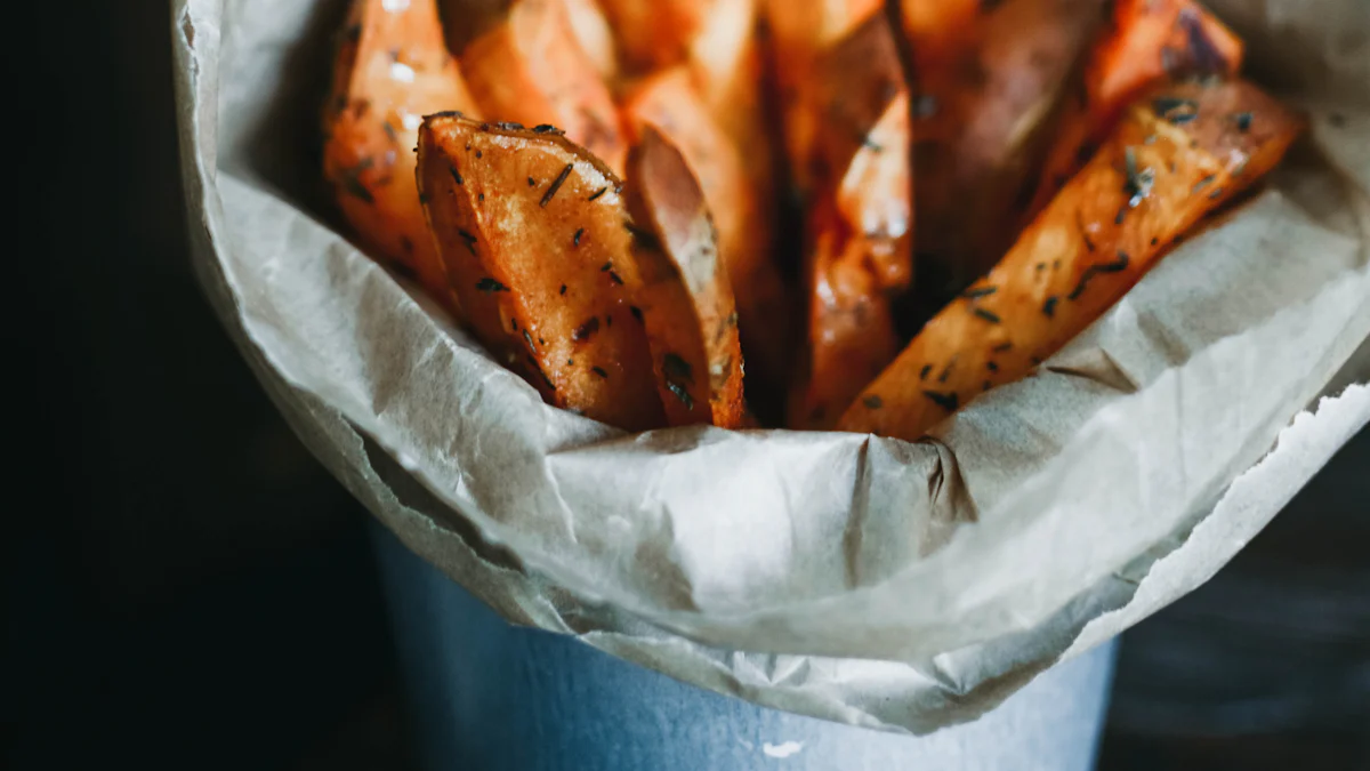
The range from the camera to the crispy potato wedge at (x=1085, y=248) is 6.6 in.
